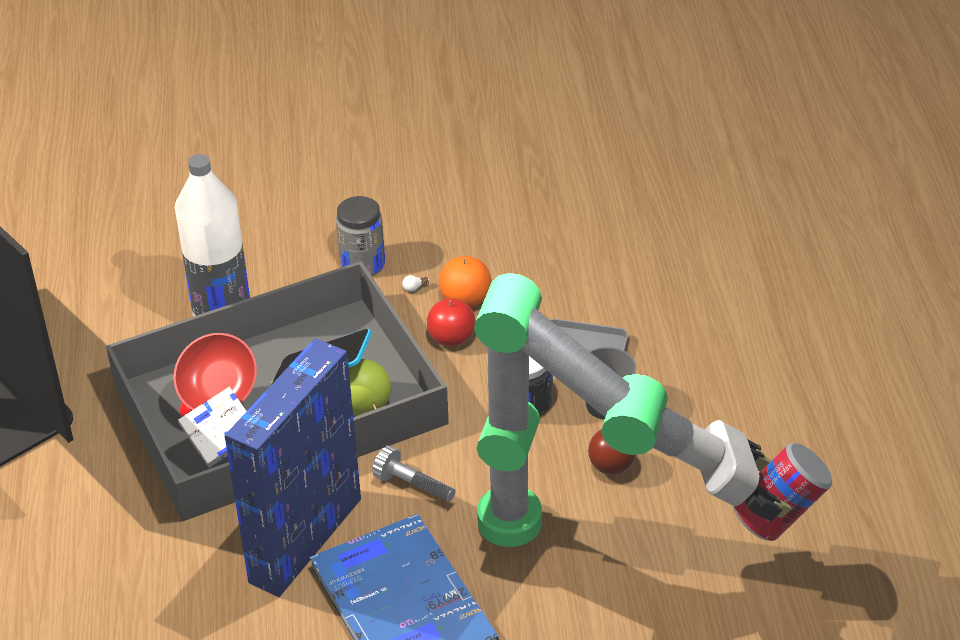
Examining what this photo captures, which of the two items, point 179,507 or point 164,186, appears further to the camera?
point 164,186

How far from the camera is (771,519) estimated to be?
7.613ft

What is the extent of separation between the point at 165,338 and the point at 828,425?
0.961 meters

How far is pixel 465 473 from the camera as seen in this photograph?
263.4 centimetres

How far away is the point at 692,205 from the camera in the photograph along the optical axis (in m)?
3.047

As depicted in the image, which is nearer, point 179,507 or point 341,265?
point 179,507

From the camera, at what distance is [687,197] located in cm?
306.2

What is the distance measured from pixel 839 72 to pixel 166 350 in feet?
4.244

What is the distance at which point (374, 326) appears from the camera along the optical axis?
2.851m

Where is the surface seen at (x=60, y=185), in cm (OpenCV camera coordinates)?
(-68.8, -22.1, 311.7)

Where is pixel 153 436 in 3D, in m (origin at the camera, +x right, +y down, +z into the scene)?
(-0.446, 0.159, 2.594)

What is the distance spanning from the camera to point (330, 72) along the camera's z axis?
10.934 feet

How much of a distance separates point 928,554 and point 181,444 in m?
1.037

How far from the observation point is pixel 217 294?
2.768 meters

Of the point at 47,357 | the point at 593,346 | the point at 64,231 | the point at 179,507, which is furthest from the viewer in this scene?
the point at 64,231

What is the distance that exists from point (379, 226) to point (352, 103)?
44.9cm

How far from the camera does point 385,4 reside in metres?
3.485
